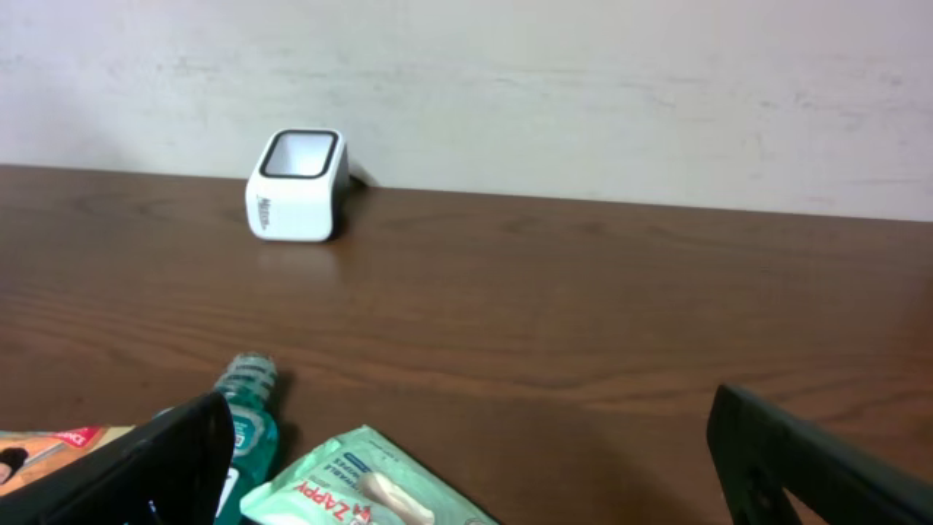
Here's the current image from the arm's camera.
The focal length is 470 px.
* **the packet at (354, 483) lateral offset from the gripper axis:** 5.2 centimetres left
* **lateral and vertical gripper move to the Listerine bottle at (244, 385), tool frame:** 13.1 centimetres left, 11.3 centimetres down
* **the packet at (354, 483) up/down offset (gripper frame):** 12.0 centimetres down
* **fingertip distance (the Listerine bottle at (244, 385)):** 22.9 centimetres
